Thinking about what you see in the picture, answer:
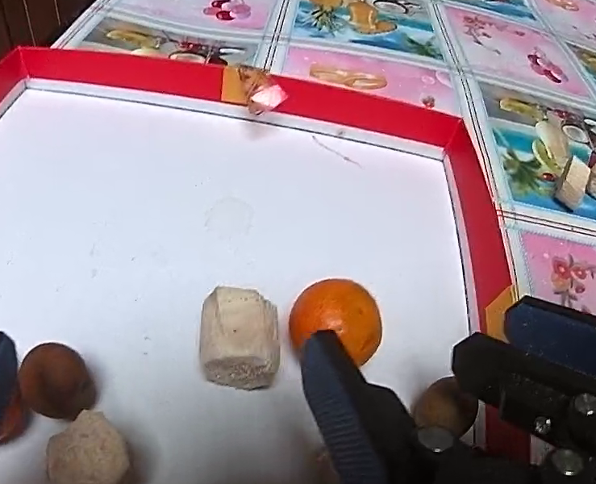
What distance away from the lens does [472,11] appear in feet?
1.465

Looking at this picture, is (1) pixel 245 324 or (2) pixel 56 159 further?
(2) pixel 56 159

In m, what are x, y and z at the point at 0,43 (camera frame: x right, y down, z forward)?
(-0.888, -0.621, 1.238)

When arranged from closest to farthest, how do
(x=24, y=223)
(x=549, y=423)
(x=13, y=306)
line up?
(x=549, y=423) → (x=13, y=306) → (x=24, y=223)

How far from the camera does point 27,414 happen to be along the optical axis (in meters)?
0.140

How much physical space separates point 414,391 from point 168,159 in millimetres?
155

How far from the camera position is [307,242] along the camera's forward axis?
0.214m

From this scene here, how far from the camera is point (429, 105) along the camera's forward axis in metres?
0.315

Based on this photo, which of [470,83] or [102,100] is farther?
[470,83]

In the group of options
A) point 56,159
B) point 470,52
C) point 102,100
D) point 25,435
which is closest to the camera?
point 25,435

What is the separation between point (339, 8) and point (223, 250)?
296 mm

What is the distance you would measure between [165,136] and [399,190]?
0.123 metres

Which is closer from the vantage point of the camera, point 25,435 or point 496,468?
point 496,468

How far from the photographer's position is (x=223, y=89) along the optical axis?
0.254 meters

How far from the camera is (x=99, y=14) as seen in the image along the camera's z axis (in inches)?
13.06

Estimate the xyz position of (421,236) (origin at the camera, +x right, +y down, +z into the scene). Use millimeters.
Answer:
(59, -2, 230)

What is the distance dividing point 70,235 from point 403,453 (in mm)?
166

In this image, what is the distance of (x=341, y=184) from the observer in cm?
24.4

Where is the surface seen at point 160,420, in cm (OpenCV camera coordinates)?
(-4.2, 5.9, 15.0)

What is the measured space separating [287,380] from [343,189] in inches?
4.18

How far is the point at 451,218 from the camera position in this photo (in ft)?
0.795

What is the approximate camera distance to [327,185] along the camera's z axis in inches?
9.49

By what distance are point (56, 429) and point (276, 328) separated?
0.079 meters
